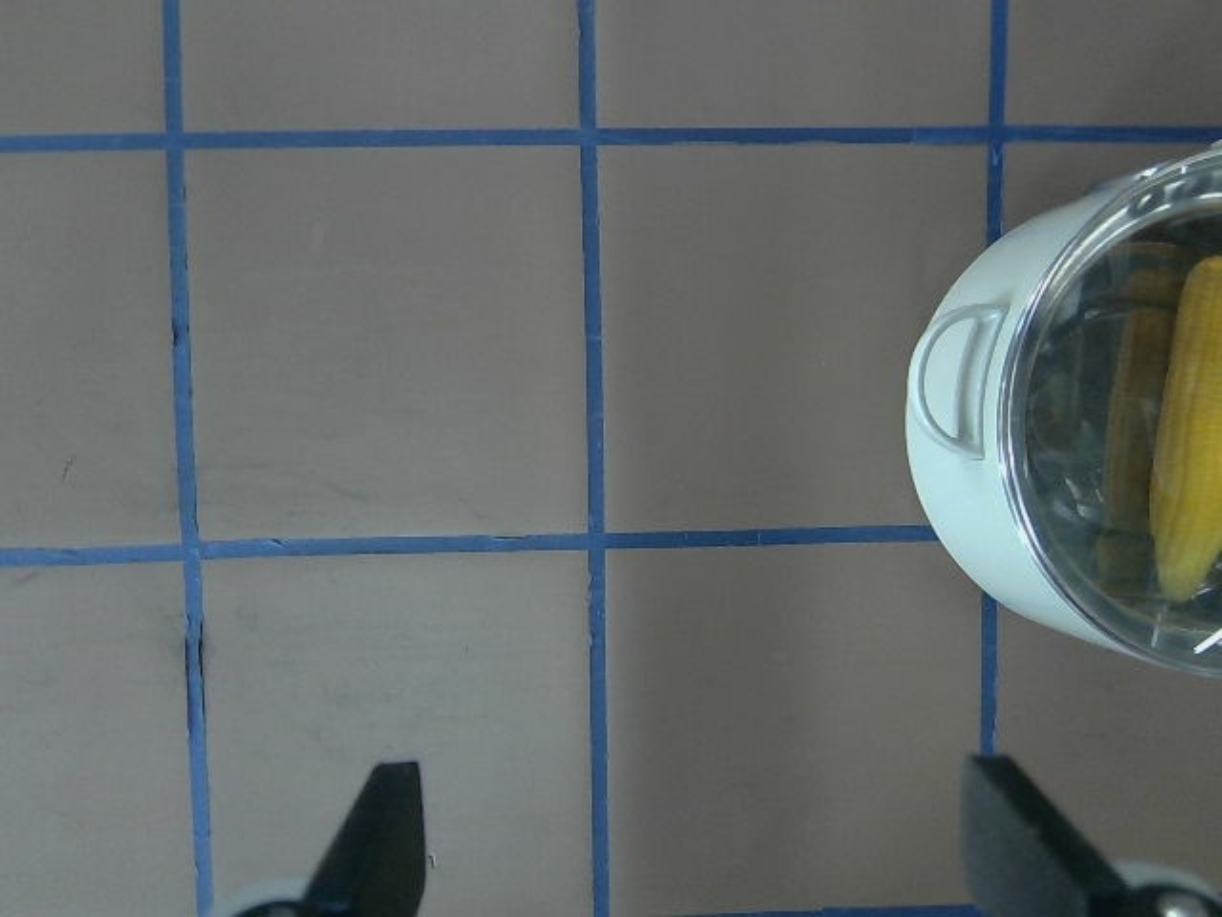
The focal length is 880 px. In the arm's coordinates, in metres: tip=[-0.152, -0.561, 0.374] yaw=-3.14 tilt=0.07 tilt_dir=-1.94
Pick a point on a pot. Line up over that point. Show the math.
Pot: at (1062, 425)
Spot straight below the gripper: (622, 532)
Gap right in the picture: about 0.249 m
Gap up in the picture: about 0.063 m
Picture right, in the arm's axes = (cos(yaw), sin(yaw)) = (cos(-3.14), sin(-3.14)) = (-1.000, -0.002)
Picture up, in the arm's axes = (-sin(yaw), cos(yaw)) = (0.002, -1.000)
Move = gap right * picture right + gap up * picture up = 0.249 * (-1.000, -0.002) + 0.063 * (0.002, -1.000) = (-0.249, -0.063) m
Target = tip + move = (-0.152, -0.561) + (-0.249, -0.063) = (-0.401, -0.624) m
Distance to move = sqrt((-0.249)^2 + (-0.063)^2) = 0.257 m
Lined up before the move (within 0.02 m)? 0.257 >= 0.02, so no
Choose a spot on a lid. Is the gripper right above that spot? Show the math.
Lid: at (1110, 430)
Spot straight below the gripper: (622, 532)
Gap right in the picture: about 0.276 m
Gap up in the picture: about 0.060 m
Picture right, in the arm's axes = (cos(yaw), sin(yaw)) = (cos(-3.14), sin(-3.14)) = (-1.000, -0.002)
Picture up, in the arm's axes = (-sin(yaw), cos(yaw)) = (0.002, -1.000)
Move = gap right * picture right + gap up * picture up = 0.276 * (-1.000, -0.002) + 0.060 * (0.002, -1.000) = (-0.276, -0.061) m
Target = tip + move = (-0.152, -0.561) + (-0.276, -0.061) = (-0.428, -0.622) m
Distance to move = sqrt((-0.276)^2 + (-0.061)^2) = 0.283 m
Lined up (within 0.02 m)? 0.283 >= 0.02, so no
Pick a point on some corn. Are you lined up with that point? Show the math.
Corn: at (1186, 478)
Spot straight below the gripper: (622, 532)
Gap right in the picture: about 0.290 m
Gap up in the picture: about 0.035 m
Picture right, in the arm's axes = (cos(yaw), sin(yaw)) = (cos(-3.14), sin(-3.14)) = (-1.000, -0.002)
Picture up, in the arm's axes = (-sin(yaw), cos(yaw)) = (0.002, -1.000)
Move = gap right * picture right + gap up * picture up = 0.290 * (-1.000, -0.002) + 0.035 * (0.002, -1.000) = (-0.290, -0.036) m
Target = tip + move = (-0.152, -0.561) + (-0.290, -0.036) = (-0.442, -0.597) m
Distance to move = sqrt((-0.290)^2 + (-0.036)^2) = 0.292 m
Lined up (within 0.02 m)? 0.292 >= 0.02, so no
